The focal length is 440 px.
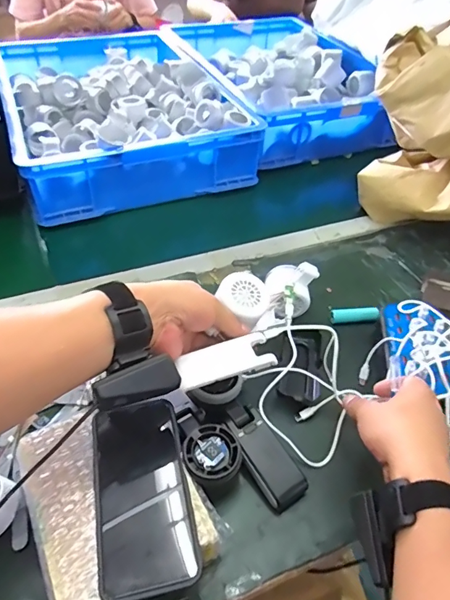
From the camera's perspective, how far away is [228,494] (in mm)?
441

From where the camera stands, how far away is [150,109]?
33.61 inches

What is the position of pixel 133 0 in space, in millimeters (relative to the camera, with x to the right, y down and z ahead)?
(-301, -988, 1451)

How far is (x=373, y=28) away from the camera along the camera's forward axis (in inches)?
44.32

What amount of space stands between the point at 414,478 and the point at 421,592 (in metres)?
0.075

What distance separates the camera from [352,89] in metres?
1.045

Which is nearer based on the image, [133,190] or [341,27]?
[133,190]

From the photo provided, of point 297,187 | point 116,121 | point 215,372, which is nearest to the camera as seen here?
point 215,372

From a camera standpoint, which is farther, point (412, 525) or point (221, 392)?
point (221, 392)

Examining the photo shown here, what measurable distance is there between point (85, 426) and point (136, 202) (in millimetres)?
461

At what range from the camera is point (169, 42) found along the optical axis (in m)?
1.159

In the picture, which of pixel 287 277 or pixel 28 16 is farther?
pixel 28 16

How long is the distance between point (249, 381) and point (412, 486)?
232 millimetres

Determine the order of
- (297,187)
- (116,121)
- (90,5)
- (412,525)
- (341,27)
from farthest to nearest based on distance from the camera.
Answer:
(90,5)
(341,27)
(297,187)
(116,121)
(412,525)

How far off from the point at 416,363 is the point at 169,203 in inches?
19.97

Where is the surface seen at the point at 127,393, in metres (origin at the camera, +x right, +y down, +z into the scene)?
(-0.081, 0.077, 0.363)

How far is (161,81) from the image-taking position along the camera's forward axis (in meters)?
0.888

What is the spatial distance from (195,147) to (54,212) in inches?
10.06

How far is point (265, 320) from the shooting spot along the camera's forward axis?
1.921 ft

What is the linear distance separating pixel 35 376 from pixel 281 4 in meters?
1.867

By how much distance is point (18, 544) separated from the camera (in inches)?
15.75

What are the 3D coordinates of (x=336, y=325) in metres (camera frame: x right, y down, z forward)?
(0.155, 0.036, 0.612)

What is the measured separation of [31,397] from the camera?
31.7 centimetres
